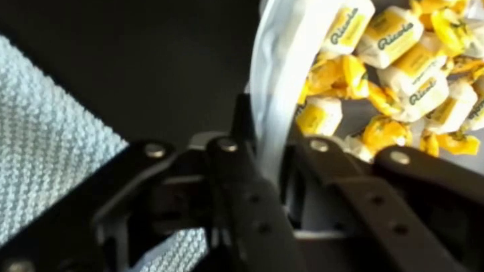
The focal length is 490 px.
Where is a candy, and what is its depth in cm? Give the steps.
Position in the image: (391, 36)
Opposite edges: (363, 62), (411, 14)
Size in the image = √((411 − 363)² + (62 − 14)²) = 68 px
True size ≈ 2.4 cm
Distance = focal length × true size / size in the image = 490 × 2.4 / 68 = 17.3 cm
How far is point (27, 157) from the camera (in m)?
0.203
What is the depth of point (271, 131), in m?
0.135
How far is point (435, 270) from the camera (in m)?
0.076
